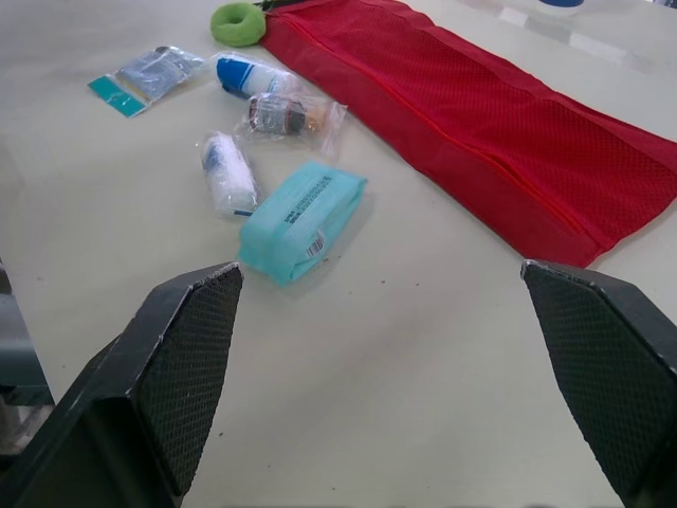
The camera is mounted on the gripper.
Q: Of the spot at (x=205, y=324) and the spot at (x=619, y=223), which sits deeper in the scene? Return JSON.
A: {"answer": "spot at (x=619, y=223)"}
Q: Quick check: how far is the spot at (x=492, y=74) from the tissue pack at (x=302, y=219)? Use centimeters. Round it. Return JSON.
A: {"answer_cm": 27}
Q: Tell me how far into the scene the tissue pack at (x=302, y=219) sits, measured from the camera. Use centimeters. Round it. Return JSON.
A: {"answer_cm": 25}
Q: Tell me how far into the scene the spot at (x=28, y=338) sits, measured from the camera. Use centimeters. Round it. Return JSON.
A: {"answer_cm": 23}
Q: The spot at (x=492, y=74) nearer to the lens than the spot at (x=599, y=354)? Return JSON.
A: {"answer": false}
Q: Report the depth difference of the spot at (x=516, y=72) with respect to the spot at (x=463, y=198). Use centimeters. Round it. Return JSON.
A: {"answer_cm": 10}
